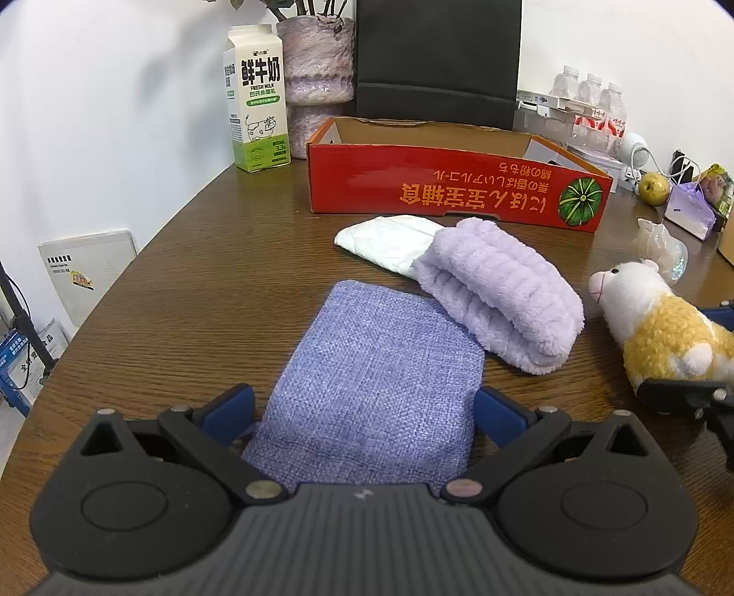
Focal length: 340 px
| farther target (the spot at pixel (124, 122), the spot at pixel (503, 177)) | the spot at pixel (124, 122) |
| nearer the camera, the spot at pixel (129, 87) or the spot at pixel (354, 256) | the spot at pixel (354, 256) |
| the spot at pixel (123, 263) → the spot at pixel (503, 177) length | 87.7 centimetres |
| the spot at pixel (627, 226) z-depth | 36.5 centimetres |
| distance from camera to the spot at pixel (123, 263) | 72.8 centimetres |
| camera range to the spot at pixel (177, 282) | 23.6 centimetres |
